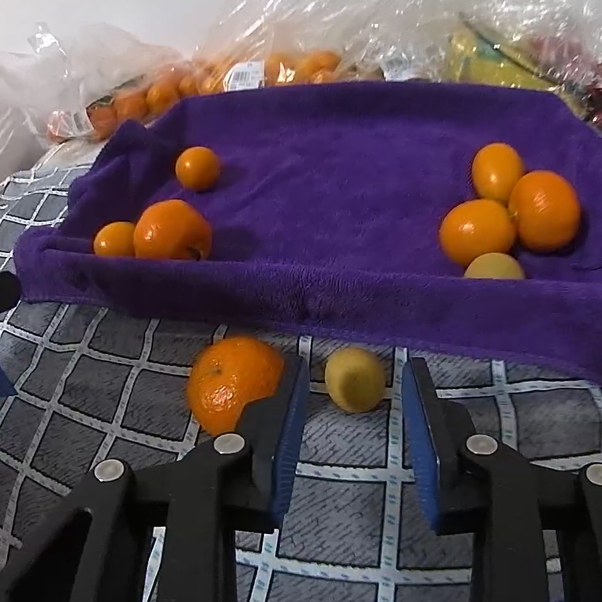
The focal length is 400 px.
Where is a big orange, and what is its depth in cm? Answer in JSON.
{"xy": [237, 371], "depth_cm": 13.4}
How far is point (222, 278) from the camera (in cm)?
16.1
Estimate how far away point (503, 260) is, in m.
0.163
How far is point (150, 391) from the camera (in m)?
0.162
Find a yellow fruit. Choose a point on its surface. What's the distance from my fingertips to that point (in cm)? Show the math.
Where the fingertips would meet: at (358, 378), depth ≈ 12.9 cm
Yellow fruit: at (353, 371), depth ≈ 14.3 cm
Forward = object depth - fingertip depth = 14.3 - 12.9 = 1.4 cm
Right of the fingertips ≈ -0.2 cm
Down from the fingertips ≈ 0.1 cm
Straight-line distance = √(forward² + right² + down²) = √(1.4² + (-0.2)² + 0.1²) = 1.4 cm
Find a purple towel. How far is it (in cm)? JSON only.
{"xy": [338, 182], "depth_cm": 25.2}
